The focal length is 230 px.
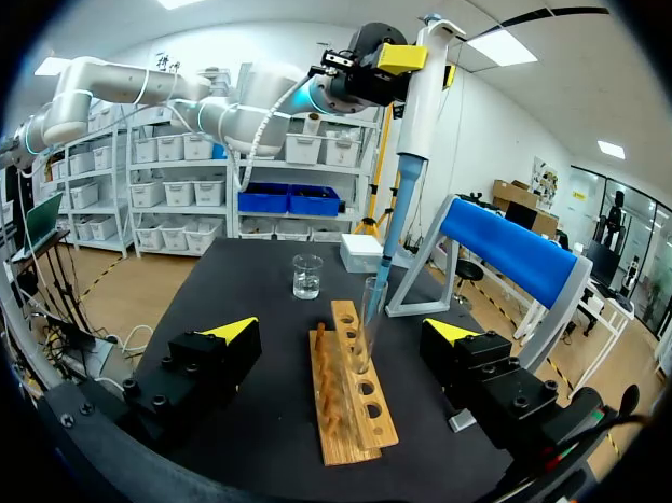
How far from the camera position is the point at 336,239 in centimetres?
225.9

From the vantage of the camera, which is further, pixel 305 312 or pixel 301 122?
pixel 301 122

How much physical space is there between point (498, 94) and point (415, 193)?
2199 mm

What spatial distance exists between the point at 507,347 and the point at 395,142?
252.5 centimetres

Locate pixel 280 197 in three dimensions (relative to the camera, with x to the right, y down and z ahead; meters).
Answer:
(-0.437, -0.424, 1.730)

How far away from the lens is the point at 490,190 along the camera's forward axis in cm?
269.9

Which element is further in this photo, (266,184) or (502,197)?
(502,197)

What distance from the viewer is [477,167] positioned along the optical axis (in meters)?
2.524

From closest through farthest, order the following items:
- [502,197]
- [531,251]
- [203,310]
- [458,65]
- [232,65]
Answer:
[531,251] → [203,310] → [232,65] → [458,65] → [502,197]

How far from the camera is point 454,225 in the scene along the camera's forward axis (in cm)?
35.7

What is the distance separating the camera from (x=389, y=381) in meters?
0.311

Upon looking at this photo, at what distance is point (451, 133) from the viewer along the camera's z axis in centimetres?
227.7

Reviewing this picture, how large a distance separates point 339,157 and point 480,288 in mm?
1985

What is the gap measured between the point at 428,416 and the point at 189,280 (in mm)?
566

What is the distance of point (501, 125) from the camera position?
7.520ft

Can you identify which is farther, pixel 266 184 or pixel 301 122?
pixel 266 184

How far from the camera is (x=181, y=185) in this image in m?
1.601

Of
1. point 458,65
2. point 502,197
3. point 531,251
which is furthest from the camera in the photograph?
point 502,197

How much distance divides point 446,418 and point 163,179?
2775mm

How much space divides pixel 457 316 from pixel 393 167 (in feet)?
7.096

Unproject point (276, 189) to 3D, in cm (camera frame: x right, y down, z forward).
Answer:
(-60.5, -63.0, 219.6)

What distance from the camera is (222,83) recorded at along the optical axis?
1.358 m

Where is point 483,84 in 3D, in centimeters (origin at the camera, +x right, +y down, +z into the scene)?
(204.4, -230.6, 200.2)
